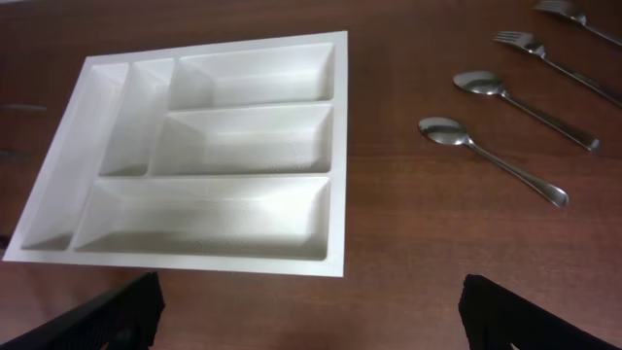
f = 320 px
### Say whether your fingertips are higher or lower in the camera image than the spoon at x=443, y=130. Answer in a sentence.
The fingertips are lower in the camera image.

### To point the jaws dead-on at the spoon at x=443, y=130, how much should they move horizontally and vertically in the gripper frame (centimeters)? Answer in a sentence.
It's 17.5 cm right and 4.8 cm down in the gripper's frame.

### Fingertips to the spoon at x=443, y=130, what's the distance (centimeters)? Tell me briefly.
37.4 cm away.

